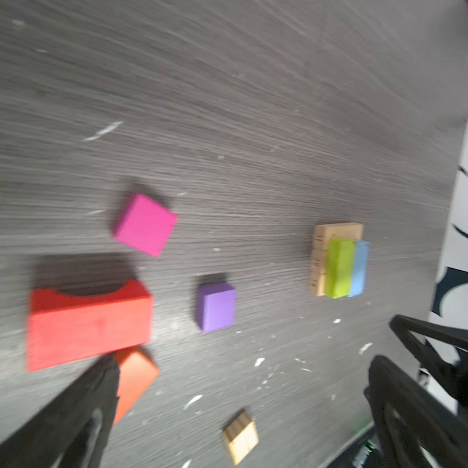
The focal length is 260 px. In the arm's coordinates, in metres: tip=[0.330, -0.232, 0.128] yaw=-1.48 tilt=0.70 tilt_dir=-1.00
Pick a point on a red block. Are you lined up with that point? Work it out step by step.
Red block: pixel (76, 327)
Spot straight below the gripper: (148, 286)
Error right in the image ≈ -0.043 m
Error up in the image ≈ -0.007 m
Image right, in the arm's axes = (cos(yaw), sin(yaw)) = (cos(-1.48), sin(-1.48)) = (0.091, -0.996)
Image up, in the arm's axes = (-sin(yaw), cos(yaw)) = (0.996, 0.091)
Move = error right * image right + error up * image up = -0.043 * (0.091, -0.996) + (-0.007) * (0.996, 0.091) = (-0.011, 0.042) m
New position = tip + move = (0.330, -0.232) + (-0.011, 0.042) = (0.319, -0.190) m
Distance to move = sqrt((-0.011)^2 + 0.042^2) = 0.043 m
Lined up (within 0.02 m)? 0.043 >= 0.02, so no
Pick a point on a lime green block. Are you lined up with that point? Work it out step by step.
Lime green block: pixel (341, 247)
Spot straight below the gripper: (148, 286)
Error right in the image ≈ 0.198 m
Error up in the image ≈ -0.004 m
Image right, in the arm's axes = (cos(yaw), sin(yaw)) = (cos(-1.48), sin(-1.48)) = (0.091, -0.996)
Image up, in the arm's axes = (-sin(yaw), cos(yaw)) = (0.996, 0.091)
Move = error right * image right + error up * image up = 0.198 * (0.091, -0.996) + (-0.004) * (0.996, 0.091) = (0.014, -0.198) m
New position = tip + move = (0.330, -0.232) + (0.014, -0.198) = (0.344, -0.430) m
Distance to move = sqrt(0.014^2 + (-0.198)^2) = 0.198 m
Lined up (within 0.02 m)? 0.198 >= 0.02, so no
